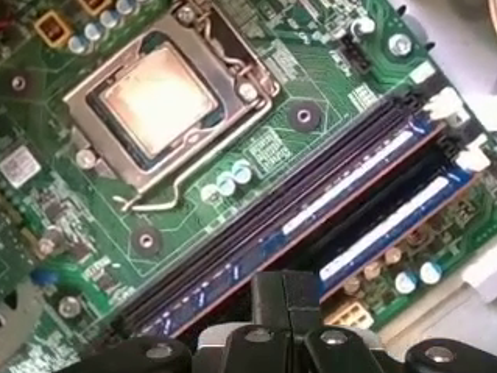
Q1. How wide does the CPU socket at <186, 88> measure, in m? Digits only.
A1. 0.051

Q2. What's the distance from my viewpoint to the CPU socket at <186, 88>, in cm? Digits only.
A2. 22.2

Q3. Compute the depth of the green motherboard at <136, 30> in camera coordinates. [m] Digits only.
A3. 0.223

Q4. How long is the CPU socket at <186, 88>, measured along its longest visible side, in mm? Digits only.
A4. 71

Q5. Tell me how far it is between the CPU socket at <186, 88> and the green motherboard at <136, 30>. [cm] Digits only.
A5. 2.8

